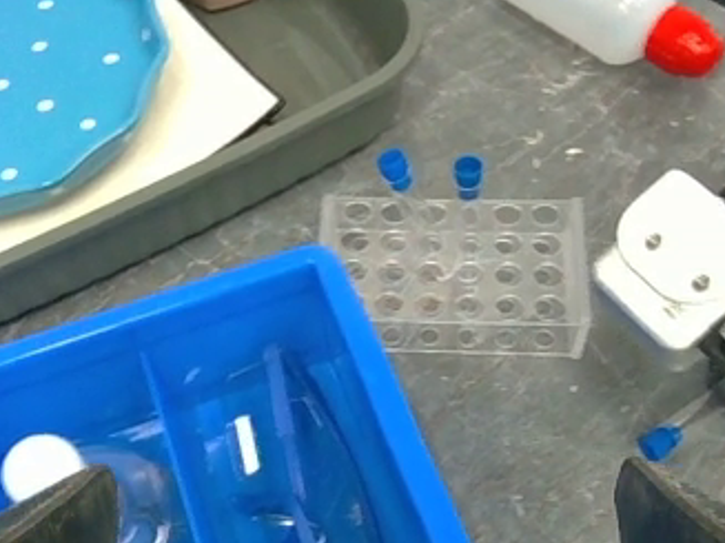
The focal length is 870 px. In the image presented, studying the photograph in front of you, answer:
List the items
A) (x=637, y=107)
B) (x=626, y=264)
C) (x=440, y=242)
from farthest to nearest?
(x=637, y=107) → (x=440, y=242) → (x=626, y=264)

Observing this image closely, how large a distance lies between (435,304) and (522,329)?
4.5 centimetres

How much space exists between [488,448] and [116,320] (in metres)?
0.179

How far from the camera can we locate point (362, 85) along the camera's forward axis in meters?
0.461

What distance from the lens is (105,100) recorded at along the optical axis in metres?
0.481

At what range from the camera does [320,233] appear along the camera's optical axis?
44.4cm

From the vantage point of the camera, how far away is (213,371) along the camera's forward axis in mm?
400

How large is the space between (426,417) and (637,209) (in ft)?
0.580

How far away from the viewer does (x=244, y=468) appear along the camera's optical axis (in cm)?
39.5

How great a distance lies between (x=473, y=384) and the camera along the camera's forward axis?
425 mm

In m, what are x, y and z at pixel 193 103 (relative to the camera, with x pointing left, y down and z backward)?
(0.093, -0.092, -0.499)

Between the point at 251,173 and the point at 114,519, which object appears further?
the point at 251,173

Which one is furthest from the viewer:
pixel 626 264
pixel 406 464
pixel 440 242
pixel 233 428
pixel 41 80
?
pixel 41 80

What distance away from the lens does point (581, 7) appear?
523mm

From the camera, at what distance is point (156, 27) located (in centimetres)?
49.2

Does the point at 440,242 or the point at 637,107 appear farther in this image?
the point at 637,107

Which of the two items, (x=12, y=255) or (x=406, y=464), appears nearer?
(x=406, y=464)

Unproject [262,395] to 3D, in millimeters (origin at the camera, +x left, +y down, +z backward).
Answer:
(47, 59, -411)

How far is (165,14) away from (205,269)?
0.172m

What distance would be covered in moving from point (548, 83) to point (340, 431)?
26.8 cm

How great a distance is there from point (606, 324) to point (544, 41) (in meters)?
0.212

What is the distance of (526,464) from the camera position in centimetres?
39.9

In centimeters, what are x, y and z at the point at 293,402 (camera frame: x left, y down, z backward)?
(3.1, 5.9, -38.9)
